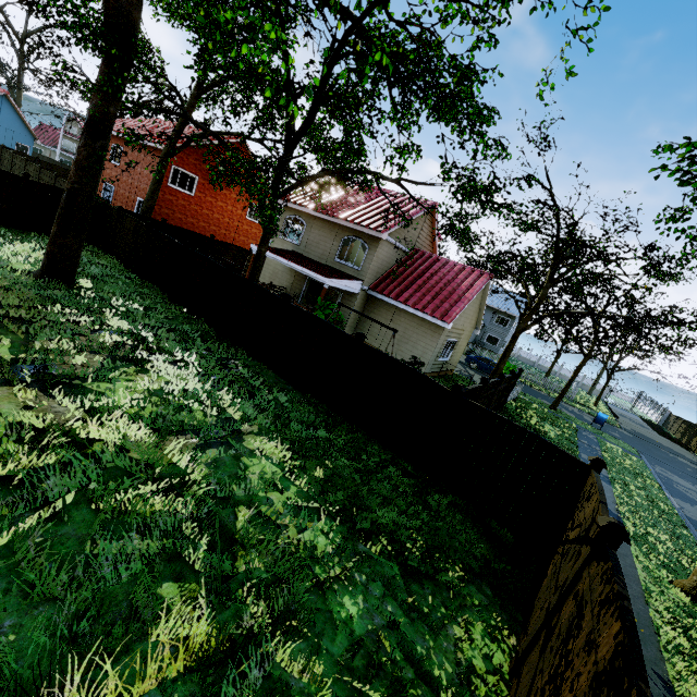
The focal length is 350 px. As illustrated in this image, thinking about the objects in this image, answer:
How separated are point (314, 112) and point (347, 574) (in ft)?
44.3

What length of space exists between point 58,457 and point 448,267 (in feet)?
64.3

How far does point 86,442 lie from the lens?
17.5 feet

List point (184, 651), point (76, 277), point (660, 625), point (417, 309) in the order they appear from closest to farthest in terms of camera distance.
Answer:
point (184, 651) < point (660, 625) < point (76, 277) < point (417, 309)

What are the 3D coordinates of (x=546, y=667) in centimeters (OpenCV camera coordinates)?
(218, 351, 384)

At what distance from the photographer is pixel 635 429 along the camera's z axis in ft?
115

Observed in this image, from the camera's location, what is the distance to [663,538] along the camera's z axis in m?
11.4

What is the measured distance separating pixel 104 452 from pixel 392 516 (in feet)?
16.7

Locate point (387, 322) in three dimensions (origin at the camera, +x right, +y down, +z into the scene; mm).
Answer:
(2222, -1471, 20031)

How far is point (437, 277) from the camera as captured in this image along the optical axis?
65.9ft

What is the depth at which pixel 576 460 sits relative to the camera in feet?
22.8

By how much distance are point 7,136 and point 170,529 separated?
49.9 m

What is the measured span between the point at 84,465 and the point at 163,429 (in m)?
1.58

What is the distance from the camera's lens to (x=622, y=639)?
2.74m

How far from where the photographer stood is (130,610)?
372cm

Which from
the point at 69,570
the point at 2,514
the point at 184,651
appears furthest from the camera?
the point at 2,514

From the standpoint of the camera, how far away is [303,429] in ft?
27.2

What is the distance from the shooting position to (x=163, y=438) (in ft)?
21.1

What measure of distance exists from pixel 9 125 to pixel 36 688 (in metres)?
51.3

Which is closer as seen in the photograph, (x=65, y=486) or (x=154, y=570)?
(x=154, y=570)

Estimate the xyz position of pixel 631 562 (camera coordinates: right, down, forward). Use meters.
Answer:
(7.34, 5.56, 9.05)

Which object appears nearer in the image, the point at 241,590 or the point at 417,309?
the point at 241,590

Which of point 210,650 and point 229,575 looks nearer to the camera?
point 210,650
